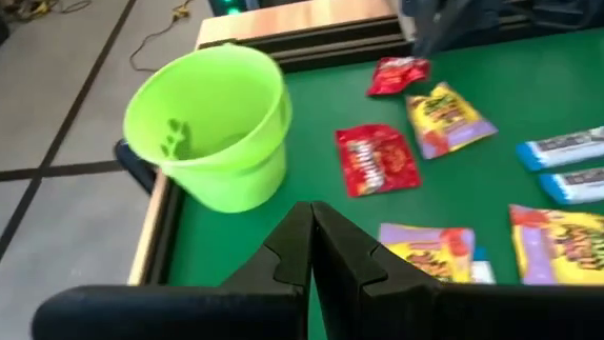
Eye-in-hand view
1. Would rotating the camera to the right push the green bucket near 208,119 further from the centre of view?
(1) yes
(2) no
1
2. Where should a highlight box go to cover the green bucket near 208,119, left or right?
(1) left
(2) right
1
